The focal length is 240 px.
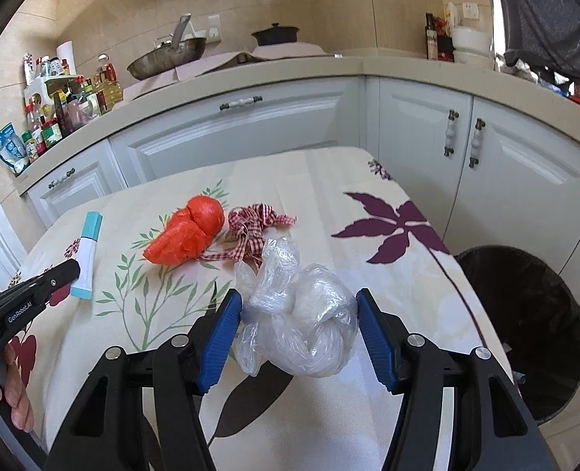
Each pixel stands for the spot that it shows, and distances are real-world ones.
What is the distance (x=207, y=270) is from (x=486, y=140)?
1.852ft

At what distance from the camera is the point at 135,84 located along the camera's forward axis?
566 millimetres

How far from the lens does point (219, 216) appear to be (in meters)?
0.234

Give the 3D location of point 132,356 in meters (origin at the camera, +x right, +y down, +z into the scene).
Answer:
(-0.059, 0.044, 0.067)

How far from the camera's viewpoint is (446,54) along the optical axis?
0.586 metres

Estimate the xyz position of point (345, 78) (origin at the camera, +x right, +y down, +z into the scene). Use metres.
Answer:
(0.168, -0.490, 0.621)

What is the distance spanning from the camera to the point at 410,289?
0.164 m

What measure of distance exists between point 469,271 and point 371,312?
0.920 feet

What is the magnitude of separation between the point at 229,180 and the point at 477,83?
0.515 meters

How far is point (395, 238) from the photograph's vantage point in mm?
208

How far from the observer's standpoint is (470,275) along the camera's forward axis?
0.885ft

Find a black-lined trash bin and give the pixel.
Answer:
(532, 333)

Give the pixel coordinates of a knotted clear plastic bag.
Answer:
[306, 326]

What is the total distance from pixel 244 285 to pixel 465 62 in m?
1.035

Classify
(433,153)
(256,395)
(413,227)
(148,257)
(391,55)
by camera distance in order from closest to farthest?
(256,395), (148,257), (413,227), (433,153), (391,55)

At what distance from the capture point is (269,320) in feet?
0.319

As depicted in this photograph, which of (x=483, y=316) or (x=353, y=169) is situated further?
(x=353, y=169)

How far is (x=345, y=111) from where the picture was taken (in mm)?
694

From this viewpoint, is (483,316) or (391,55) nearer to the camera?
(483,316)
